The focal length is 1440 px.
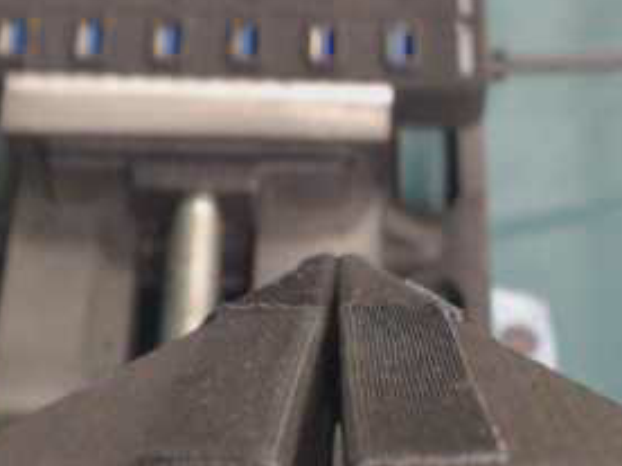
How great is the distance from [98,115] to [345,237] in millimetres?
70

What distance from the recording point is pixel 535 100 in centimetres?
43.2

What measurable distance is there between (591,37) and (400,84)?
0.103 meters

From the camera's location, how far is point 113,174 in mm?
371

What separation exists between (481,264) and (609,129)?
68mm

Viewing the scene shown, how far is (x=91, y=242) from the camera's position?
376 mm

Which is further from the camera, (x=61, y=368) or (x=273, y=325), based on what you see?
(x=61, y=368)

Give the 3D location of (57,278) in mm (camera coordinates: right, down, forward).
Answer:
(-65, 12, 371)

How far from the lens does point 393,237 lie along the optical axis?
0.392 m

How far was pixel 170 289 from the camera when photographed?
357 millimetres

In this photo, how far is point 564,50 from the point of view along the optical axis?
0.443m

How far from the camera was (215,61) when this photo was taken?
0.372 meters

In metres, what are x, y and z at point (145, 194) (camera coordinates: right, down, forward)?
(-0.042, -0.010, 0.366)

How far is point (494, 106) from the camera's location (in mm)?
431

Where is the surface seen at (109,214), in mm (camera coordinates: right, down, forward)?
(-53, -5, 379)

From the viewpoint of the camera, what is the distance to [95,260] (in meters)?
0.373

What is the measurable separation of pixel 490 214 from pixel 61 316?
0.412 feet

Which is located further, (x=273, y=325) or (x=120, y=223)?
(x=120, y=223)

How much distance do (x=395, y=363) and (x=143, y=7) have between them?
28.4 cm

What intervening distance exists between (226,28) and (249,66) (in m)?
0.014
